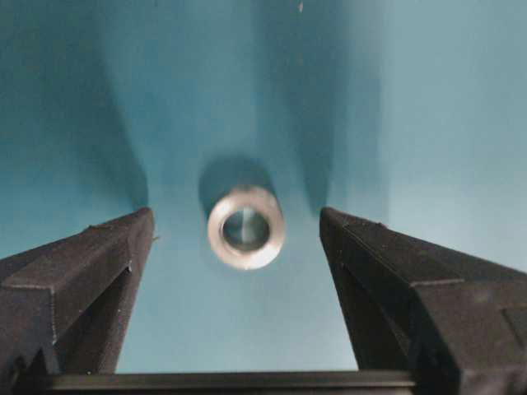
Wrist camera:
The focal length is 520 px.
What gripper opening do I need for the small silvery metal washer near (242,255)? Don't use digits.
Two centimetres
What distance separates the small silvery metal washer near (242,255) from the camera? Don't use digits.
Fourteen centimetres
